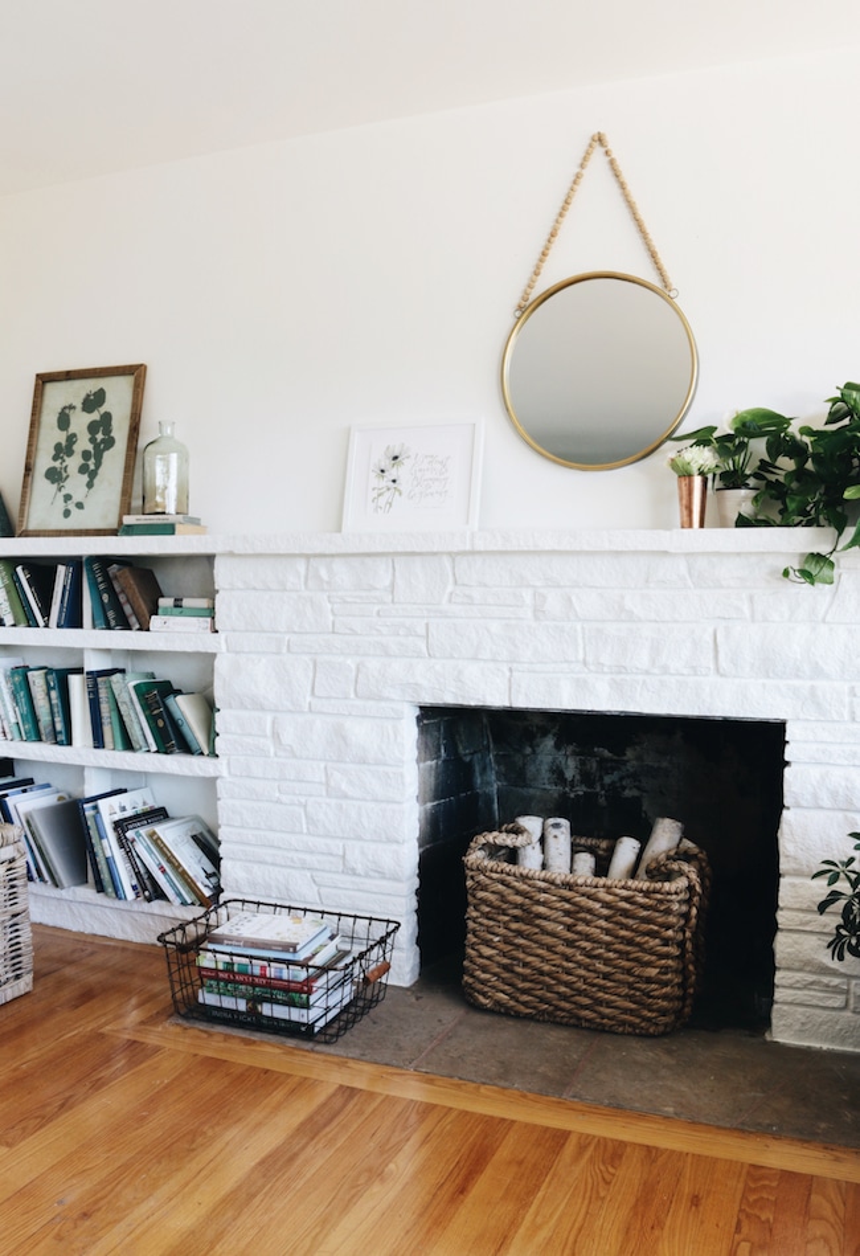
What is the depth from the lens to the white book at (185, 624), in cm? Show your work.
Edge pixels: (149, 623), (213, 625)
Actual size parallel to the image plane: about 18.1 cm
Size in pixels = sqrt((213 - 149)^2 + (625 - 623)^2) = 64 px
Focal length: about 1010 px
Depth = focal length * actual size / size in pixels = 1010 * 18.1 / 64 = 285.6 cm
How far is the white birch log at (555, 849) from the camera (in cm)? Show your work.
Edge pixels: (557, 818), (558, 873)
Actual size parallel to the image plane: about 14.0 cm
Size in pixels = sqrt((558 - 557)^2 + (873 - 818)^2) = 55 px
Depth = focal length * actual size / size in pixels = 1010 * 14.0 / 55 = 257.1 cm
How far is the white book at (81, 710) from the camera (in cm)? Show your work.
Edge pixels: (77, 672), (82, 748)
Actual size parallel to the image plane: about 22.5 cm
Size in pixels = sqrt((82 - 77)^2 + (748 - 672)^2) = 76 px
Depth = focal length * actual size / size in pixels = 1010 * 22.5 / 76 = 299.0 cm
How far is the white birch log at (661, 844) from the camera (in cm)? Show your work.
Edge pixels: (667, 818), (643, 879)
Actual size parallel to the image plane: about 16.6 cm
Size in pixels = sqrt((667 - 643)^2 + (879 - 818)^2) = 66 px
Depth = focal length * actual size / size in pixels = 1010 * 16.6 / 66 = 254.0 cm
